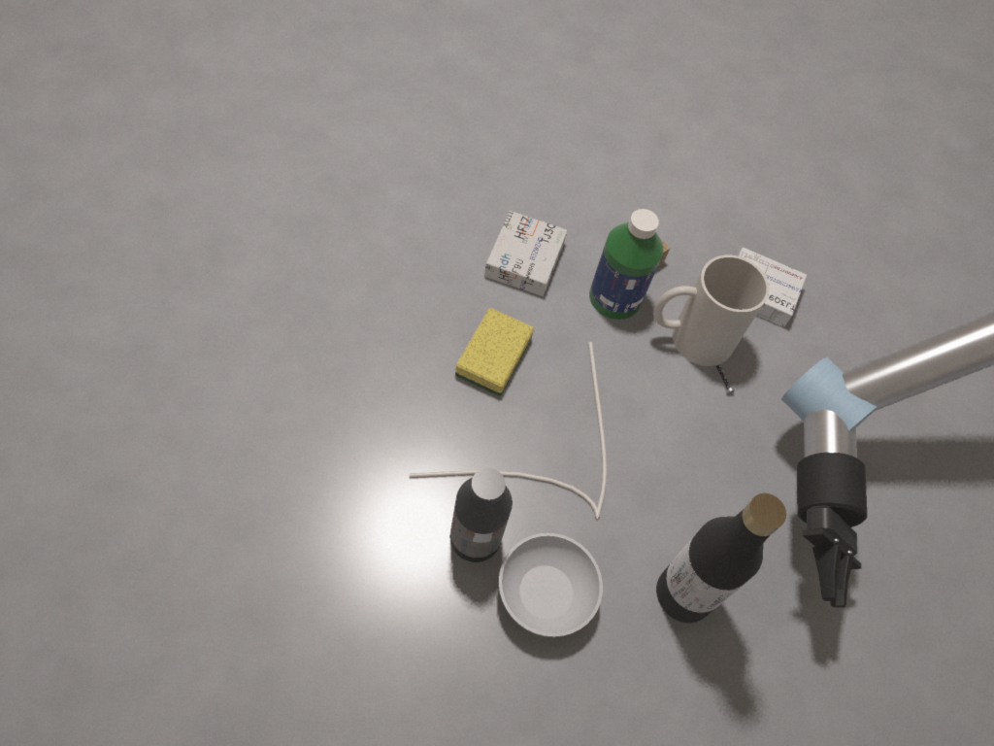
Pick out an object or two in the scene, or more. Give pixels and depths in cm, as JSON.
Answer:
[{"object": "bottle", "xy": [480, 516], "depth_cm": 81.2}, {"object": "box", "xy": [525, 253], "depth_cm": 107.1}]

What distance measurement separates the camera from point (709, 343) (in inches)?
39.76

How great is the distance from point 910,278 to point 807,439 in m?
0.368

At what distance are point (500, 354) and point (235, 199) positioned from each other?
0.387 metres

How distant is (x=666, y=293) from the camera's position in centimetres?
98.8

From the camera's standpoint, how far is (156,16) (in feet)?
4.066

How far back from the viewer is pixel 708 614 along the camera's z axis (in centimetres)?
88.3

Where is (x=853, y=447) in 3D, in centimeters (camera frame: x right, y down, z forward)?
(35.4, 7.4, 89.4)

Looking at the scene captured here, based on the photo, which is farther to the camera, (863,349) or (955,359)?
(863,349)

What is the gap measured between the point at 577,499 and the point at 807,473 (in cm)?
23.2

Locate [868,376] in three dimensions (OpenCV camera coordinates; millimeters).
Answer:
(373, 3, 906)

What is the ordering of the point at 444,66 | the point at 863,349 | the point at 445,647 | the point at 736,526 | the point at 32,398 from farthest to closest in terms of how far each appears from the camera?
the point at 444,66, the point at 863,349, the point at 32,398, the point at 445,647, the point at 736,526

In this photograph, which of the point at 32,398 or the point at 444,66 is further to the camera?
the point at 444,66

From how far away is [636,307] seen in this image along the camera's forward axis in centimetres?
105.9

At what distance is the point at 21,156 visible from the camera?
109.7 cm

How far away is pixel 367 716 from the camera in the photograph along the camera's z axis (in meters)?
0.824

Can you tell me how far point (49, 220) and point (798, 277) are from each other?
2.931 feet

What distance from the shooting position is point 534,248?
107.5 centimetres
